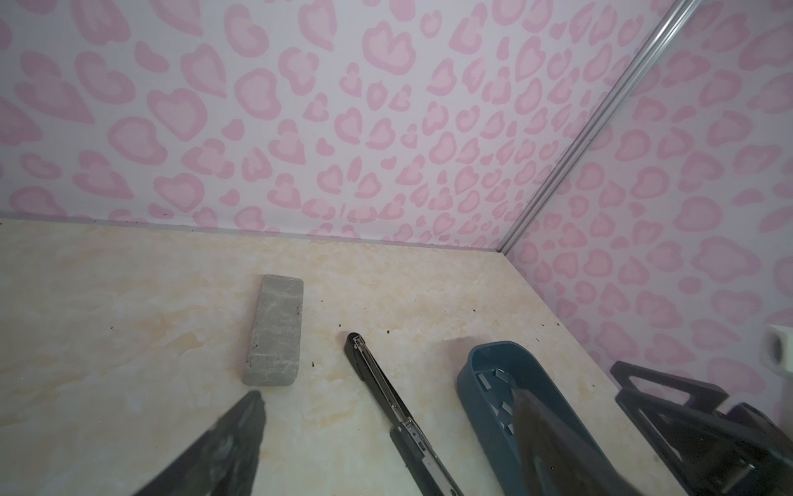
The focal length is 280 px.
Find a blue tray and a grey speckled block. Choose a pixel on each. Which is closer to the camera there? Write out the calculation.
Blue tray: at (502, 367), depth: about 53.3 cm
Grey speckled block: at (274, 350), depth: about 37.1 cm
Compare the depths: 37.1 < 53.3
Closer: grey speckled block
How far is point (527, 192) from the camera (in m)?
0.837
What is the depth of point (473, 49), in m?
0.531
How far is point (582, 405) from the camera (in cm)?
55.6
